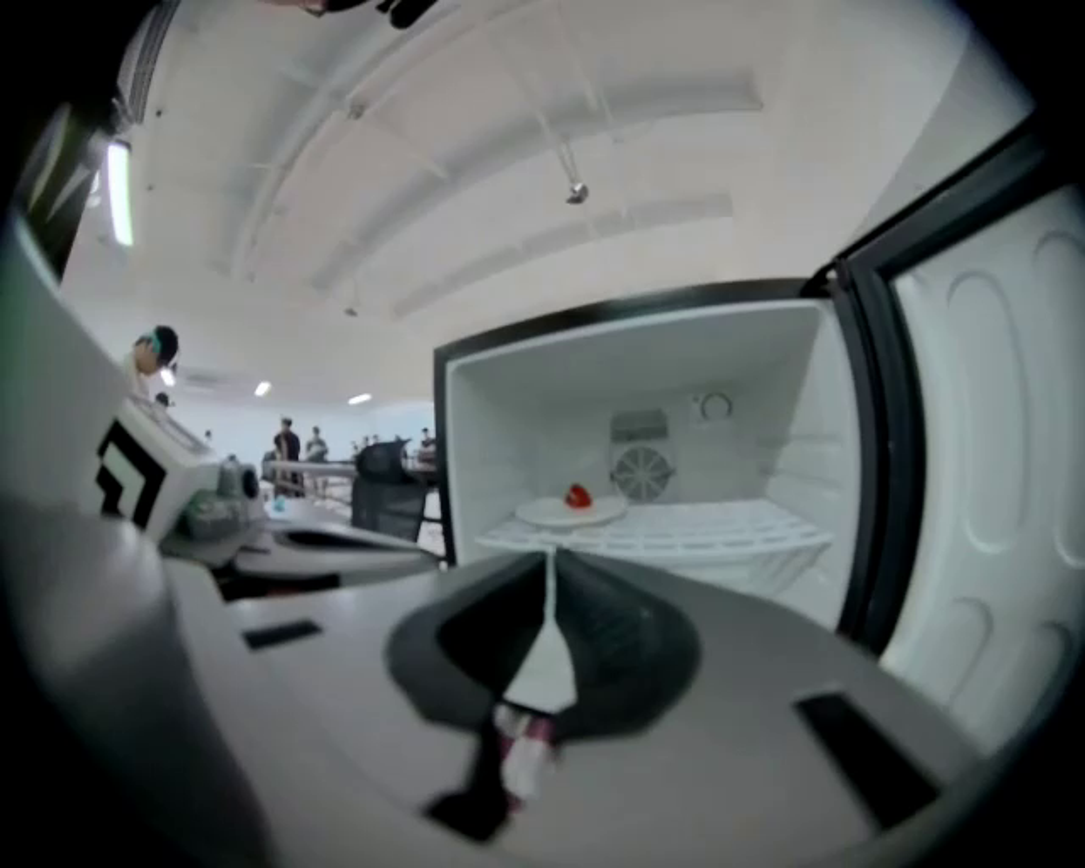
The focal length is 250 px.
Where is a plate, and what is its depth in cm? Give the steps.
Position in the image: (548, 511)
Edges: (516, 512), (624, 512)
Size in the image = 624 − 516 = 108 px
True size ≈ 14.3 cm
Distance from the camera = focal length × true size ÷ size in the image = 250 × 14.3 ÷ 108 = 33.1 cm
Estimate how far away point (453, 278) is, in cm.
298.5
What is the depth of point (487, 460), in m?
0.312
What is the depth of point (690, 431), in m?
0.365
